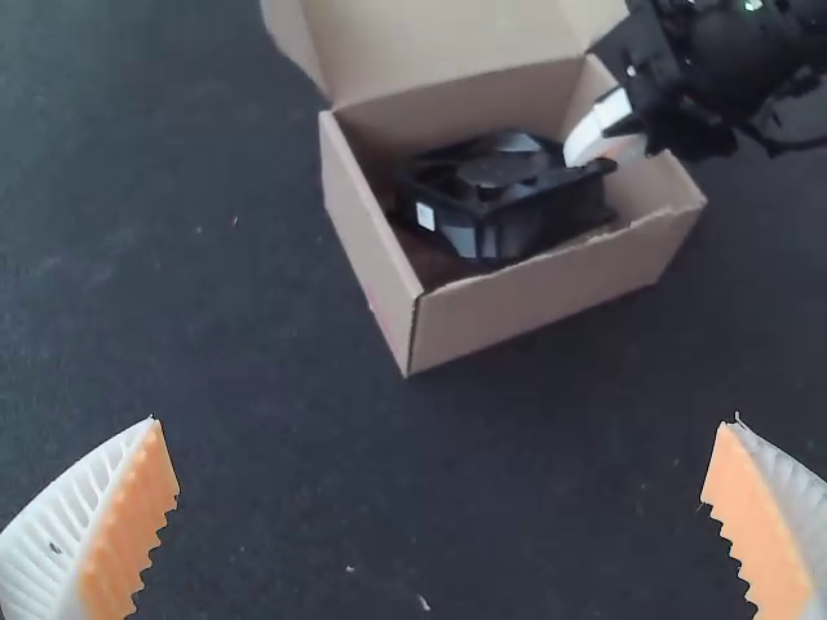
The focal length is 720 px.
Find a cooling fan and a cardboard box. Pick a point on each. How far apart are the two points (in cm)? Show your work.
Cooling fan: pixel (498, 196), depth ≈ 35.3 cm
Cardboard box: pixel (418, 76), depth ≈ 37.3 cm
Gap in the image plane ≈ 8.4 cm
Depth gap = 37.3 − 35.3 = 2.0 cm
Distance = √(gap in the image plane² + depth gap²) = √(8.4² + 2.0²) = 8.6 cm
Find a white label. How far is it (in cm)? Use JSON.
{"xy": [427, 218], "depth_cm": 36.2}
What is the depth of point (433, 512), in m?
0.356
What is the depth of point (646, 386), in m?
0.404
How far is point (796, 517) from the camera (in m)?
0.095
